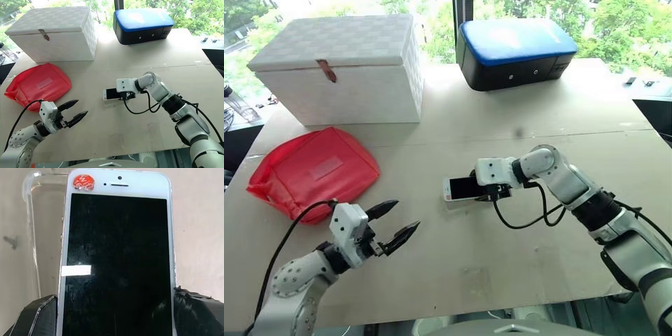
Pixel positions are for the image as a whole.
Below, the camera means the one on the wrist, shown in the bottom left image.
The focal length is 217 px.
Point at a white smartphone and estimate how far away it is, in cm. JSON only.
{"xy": [116, 288], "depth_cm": 10.0}
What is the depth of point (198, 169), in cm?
15.4
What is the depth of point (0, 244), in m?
0.117
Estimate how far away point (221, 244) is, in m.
0.146
